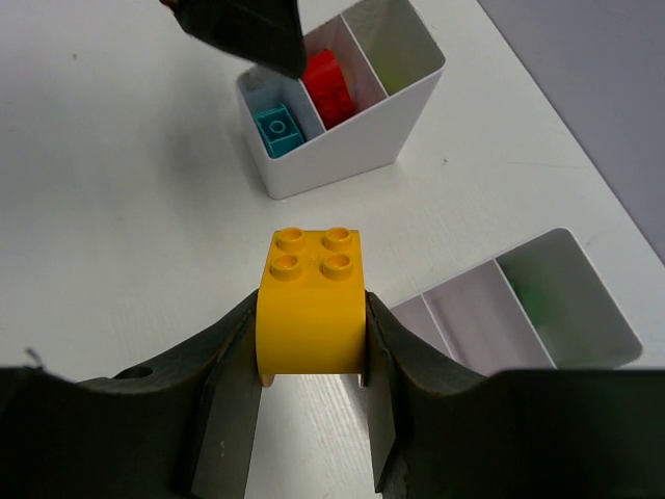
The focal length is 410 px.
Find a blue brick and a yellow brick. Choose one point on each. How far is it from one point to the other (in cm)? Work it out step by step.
Blue brick: at (277, 127), depth ≈ 37.9 cm
Yellow brick: at (310, 309), depth ≈ 11.9 cm
Difference in the image plane ≈ 14.2 cm
Depth difference = 37.9 - 11.9 = 26.0 cm
Total distance = sqrt(difference in the image plane^2 + depth difference^2) = sqrt(14.2^2 + 26.0^2) = 29.6 cm
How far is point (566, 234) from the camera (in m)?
0.268
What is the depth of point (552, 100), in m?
0.483
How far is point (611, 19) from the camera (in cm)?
39.0
